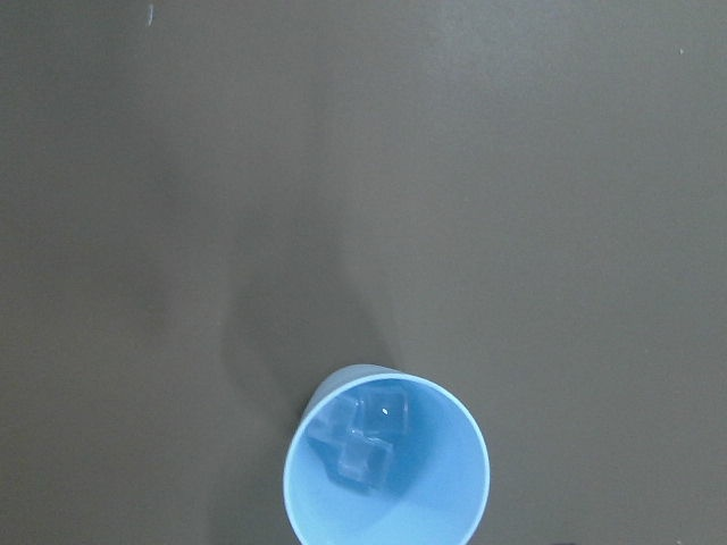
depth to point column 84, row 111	25.6 cm.
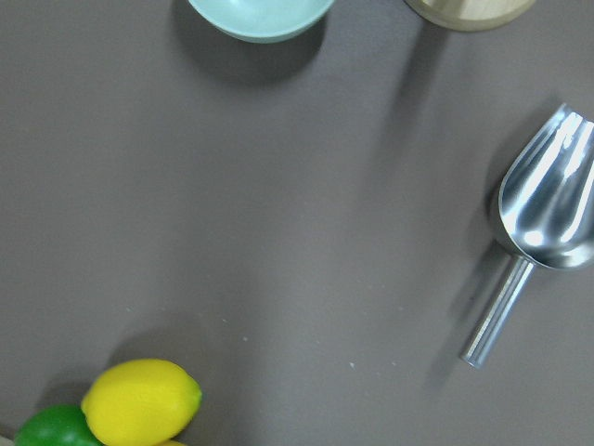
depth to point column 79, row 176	37.8 cm.
